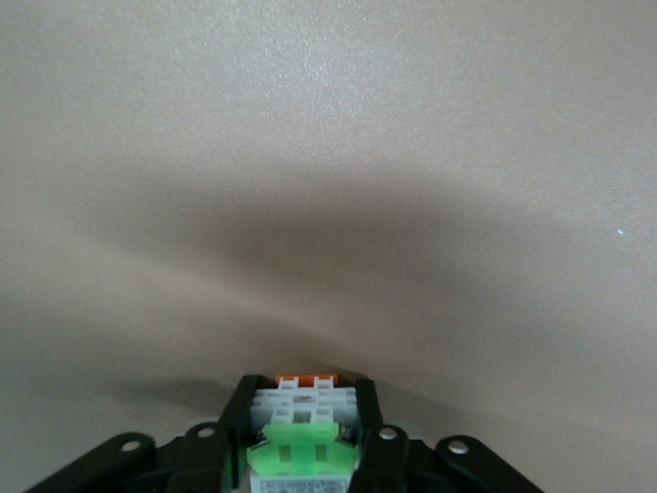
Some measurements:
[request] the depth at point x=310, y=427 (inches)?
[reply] Seen from the camera, point x=310, y=427 lies at a depth of 5.1 inches.
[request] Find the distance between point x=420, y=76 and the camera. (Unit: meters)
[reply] From the viewpoint of this photo, point x=420, y=76 is 0.127 meters away.
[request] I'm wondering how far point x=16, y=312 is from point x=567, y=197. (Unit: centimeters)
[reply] Measured point to point, point x=567, y=197 and point x=16, y=312 are 20.4 centimeters apart.
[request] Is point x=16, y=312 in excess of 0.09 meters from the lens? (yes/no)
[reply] yes
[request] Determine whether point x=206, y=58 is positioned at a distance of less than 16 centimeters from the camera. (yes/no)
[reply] yes
